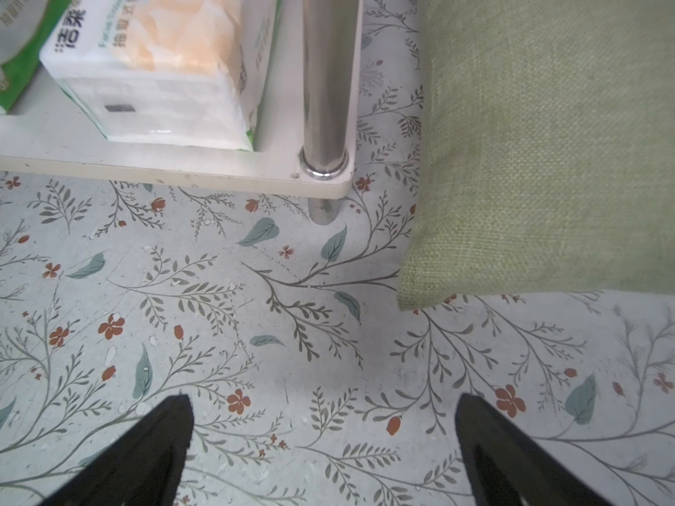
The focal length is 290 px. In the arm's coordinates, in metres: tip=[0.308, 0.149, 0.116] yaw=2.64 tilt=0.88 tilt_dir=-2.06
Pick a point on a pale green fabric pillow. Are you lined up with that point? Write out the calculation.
Pale green fabric pillow: at (578, 173)
Spot straight below the gripper: (326, 402)
Gap right in the picture ≈ 0.113 m
Gap up in the picture ≈ 0.091 m
Picture right, in the arm's axes = (cos(yaw), sin(yaw)) = (cos(2.64), sin(2.64)) = (-0.877, 0.481)
Picture up, in the arm's axes = (-sin(yaw), cos(yaw)) = (-0.481, -0.877)
Move = gap right × picture right + gap up × picture up = 0.113 × (-0.877, 0.481) + 0.091 × (-0.481, -0.877) = (-0.143, -0.025) m
Goal = tip + move = (0.308, 0.149) + (-0.143, -0.025) = (0.165, 0.124) m
Length of the move = √((-0.143)² + (-0.025)²) = 0.145 m
Lined up (within 0.02 m)? 0.145 ≥ 0.02, so no
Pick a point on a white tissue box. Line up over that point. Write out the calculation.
White tissue box: at (160, 66)
Spot straight below the gripper: (326, 402)
Gap right in the picture ≈ -0.075 m
Gap up in the picture ≈ 0.130 m
Picture right, in the arm's axes = (cos(yaw), sin(yaw)) = (cos(2.64), sin(2.64)) = (-0.877, 0.481)
Picture up, in the arm's axes = (-sin(yaw), cos(yaw)) = (-0.481, -0.877)
Move = gap right × picture right + gap up × picture up = -0.075 × (-0.877, 0.481) + 0.130 × (-0.481, -0.877) = (0.003, -0.150) m
Goal = tip + move = (0.308, 0.149) + (0.003, -0.150) = (0.311, -0.001) m
Length of the move = √(0.003² + (-0.150)²) = 0.150 m
Lined up before moving (within 0.02 m)? 0.150 ≥ 0.02, so no
